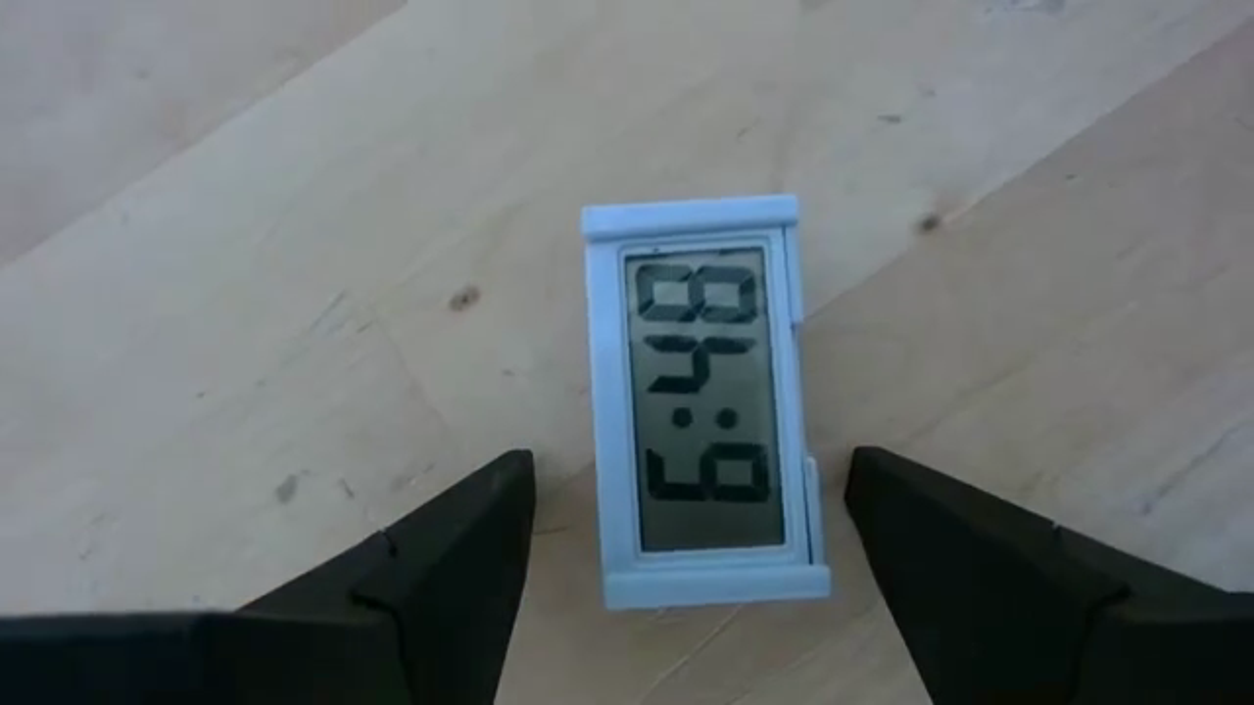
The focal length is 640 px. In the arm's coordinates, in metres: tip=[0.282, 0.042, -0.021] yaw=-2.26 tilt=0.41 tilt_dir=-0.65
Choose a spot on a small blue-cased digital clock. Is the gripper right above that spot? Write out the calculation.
Small blue-cased digital clock: at (700, 404)
Where the gripper would land: (690, 469)
Error right in the picture: about 0.001 m
Error up in the picture: about 0.011 m
Picture right, in the arm's axes = (cos(yaw), sin(yaw)) = (cos(-2.26), sin(-2.26)) = (-0.636, -0.772)
Picture up, in the arm's axes = (-sin(yaw), cos(yaw)) = (0.772, -0.636)
Move = error right * picture right + error up * picture up = 0.001 * (-0.636, -0.772) + 0.011 * (0.772, -0.636) = (0.008, -0.008) m
Goal = tip + move = (0.282, 0.042) + (0.008, -0.008) = (0.290, 0.034) m
Length of the move = sqrt(0.008^2 + (-0.008)^2) = 0.011 m
Lined up (within 0.02 m)? 0.011 < 0.02, so yes
